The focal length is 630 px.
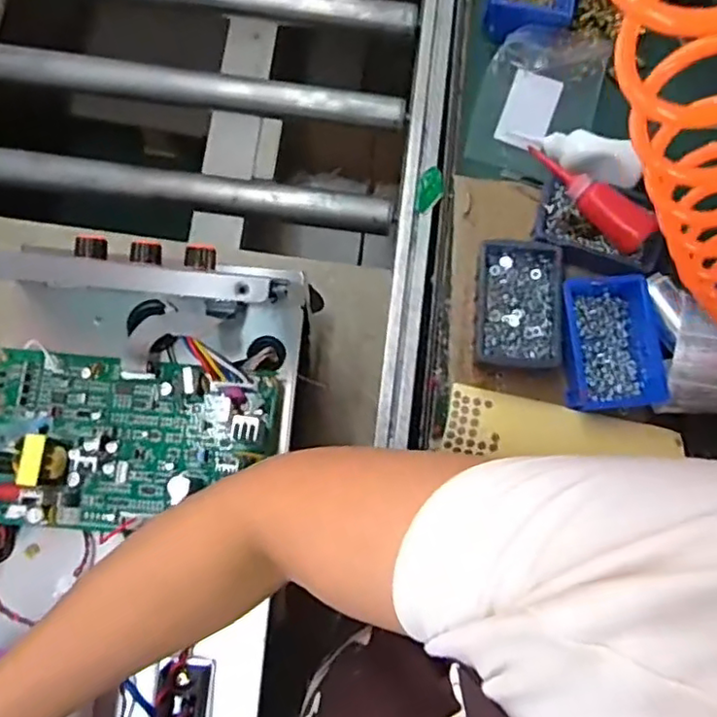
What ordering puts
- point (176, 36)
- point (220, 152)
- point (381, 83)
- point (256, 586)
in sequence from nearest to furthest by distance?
point (256, 586) < point (220, 152) < point (176, 36) < point (381, 83)

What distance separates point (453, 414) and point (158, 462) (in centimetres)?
36.3

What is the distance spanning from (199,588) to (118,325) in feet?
0.83

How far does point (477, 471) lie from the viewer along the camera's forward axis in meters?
0.26

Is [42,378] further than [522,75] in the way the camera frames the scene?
No

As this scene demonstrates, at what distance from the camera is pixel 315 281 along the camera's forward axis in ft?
2.48

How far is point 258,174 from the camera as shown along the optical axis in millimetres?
1066

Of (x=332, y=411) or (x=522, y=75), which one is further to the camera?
(x=522, y=75)

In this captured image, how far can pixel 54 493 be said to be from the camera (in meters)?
0.44

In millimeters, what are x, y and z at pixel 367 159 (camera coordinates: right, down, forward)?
(21, -445, 1400)

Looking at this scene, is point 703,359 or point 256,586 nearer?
point 256,586

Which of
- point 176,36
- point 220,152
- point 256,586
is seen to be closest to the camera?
point 256,586

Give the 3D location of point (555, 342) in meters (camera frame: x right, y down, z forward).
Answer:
(0.221, -0.018, 0.702)

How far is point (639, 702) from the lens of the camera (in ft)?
0.53

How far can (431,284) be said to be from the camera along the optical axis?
0.78 meters

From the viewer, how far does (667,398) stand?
27.13 inches

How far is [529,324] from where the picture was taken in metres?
0.72

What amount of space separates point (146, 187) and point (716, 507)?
2.543 feet

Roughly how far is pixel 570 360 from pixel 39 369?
20.90 inches

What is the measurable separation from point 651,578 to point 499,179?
27.76 inches

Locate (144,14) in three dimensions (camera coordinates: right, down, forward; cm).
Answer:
(-47.2, -75.9, 137.9)

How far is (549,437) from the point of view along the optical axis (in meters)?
0.71

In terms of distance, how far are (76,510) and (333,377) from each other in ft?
1.19
